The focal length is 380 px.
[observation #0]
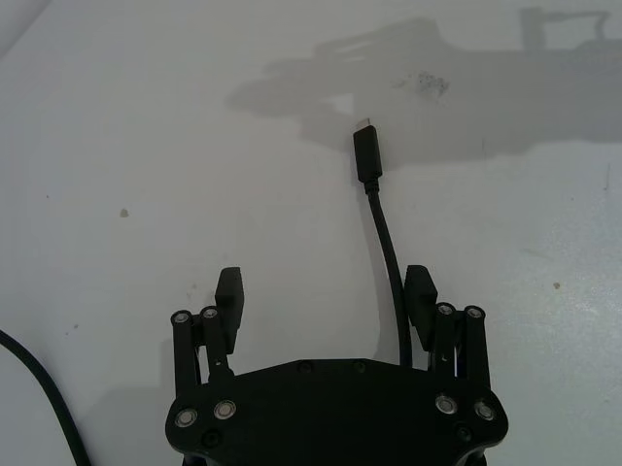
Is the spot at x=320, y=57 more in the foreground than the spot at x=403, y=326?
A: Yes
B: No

B

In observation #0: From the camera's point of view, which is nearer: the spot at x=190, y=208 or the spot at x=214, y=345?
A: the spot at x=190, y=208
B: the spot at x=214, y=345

B

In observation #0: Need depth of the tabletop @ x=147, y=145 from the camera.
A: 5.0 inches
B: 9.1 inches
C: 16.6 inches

B

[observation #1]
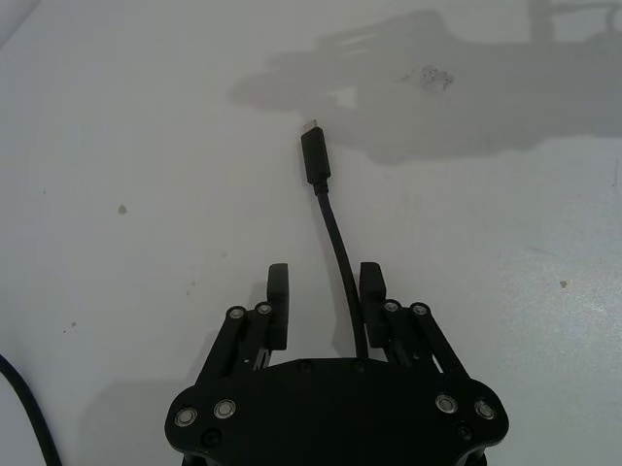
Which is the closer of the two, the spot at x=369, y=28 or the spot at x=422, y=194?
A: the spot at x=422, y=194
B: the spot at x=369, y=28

A

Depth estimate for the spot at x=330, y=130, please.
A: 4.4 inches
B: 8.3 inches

B

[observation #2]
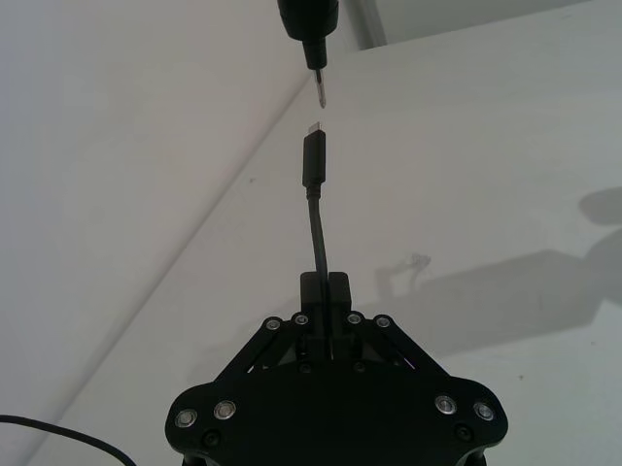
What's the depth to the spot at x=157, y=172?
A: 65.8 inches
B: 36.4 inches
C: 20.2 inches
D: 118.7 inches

C

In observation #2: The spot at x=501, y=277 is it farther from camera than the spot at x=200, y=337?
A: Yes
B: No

B

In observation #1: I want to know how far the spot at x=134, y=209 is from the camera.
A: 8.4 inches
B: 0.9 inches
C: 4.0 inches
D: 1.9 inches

A

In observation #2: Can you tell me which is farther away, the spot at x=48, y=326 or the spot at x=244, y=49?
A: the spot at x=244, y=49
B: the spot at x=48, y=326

A

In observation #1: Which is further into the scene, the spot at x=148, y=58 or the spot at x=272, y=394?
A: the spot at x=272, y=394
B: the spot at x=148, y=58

B

